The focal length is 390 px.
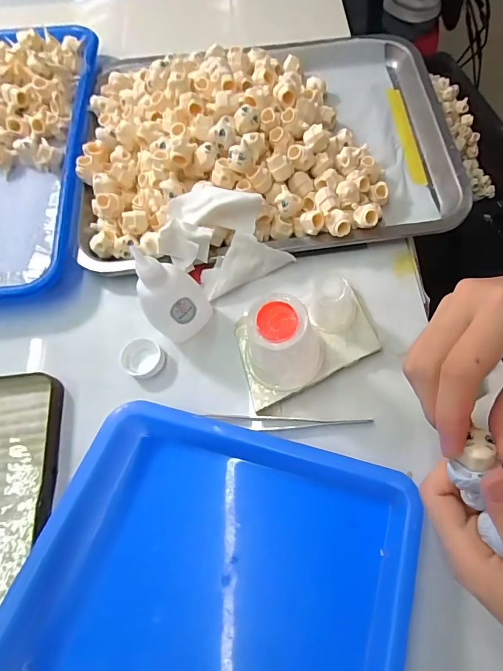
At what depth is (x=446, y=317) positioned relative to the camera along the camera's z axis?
178 millimetres

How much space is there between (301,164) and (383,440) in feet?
0.77

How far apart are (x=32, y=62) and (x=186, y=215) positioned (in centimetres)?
25.1

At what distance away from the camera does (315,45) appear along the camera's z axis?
1.374 ft

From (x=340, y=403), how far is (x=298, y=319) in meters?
0.08

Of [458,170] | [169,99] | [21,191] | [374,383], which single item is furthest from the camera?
[21,191]

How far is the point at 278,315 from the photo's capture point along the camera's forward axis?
0.25 m

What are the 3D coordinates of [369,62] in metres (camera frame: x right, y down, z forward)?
(0.136, -0.302, 0.416)

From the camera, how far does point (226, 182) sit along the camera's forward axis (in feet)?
1.09

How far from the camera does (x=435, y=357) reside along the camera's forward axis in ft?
0.55

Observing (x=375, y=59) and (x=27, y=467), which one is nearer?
(x=27, y=467)

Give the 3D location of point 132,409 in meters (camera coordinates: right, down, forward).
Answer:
(-0.075, 0.052, 0.290)

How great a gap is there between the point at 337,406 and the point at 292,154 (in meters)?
0.21

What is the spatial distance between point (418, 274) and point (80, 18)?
21.57 inches

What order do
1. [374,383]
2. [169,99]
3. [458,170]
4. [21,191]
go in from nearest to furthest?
[374,383] < [458,170] < [169,99] < [21,191]

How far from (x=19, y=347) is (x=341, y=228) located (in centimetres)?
27.7

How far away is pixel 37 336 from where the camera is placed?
354 mm

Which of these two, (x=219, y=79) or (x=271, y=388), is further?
(x=219, y=79)

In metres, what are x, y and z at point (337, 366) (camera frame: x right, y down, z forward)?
(0.070, 0.024, 0.287)

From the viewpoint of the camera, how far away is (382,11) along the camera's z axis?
76.3 centimetres

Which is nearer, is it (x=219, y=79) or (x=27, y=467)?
(x=27, y=467)

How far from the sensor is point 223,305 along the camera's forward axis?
0.34 meters

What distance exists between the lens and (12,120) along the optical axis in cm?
42.4
